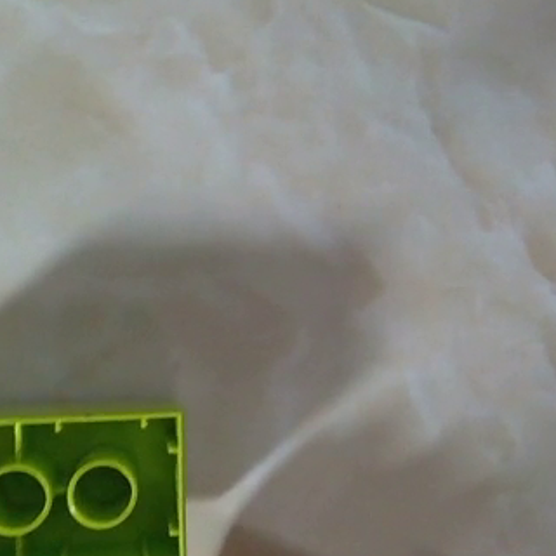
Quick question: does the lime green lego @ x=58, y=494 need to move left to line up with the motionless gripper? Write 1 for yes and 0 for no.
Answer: 0
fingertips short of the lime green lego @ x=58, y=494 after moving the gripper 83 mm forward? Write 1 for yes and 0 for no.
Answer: 0
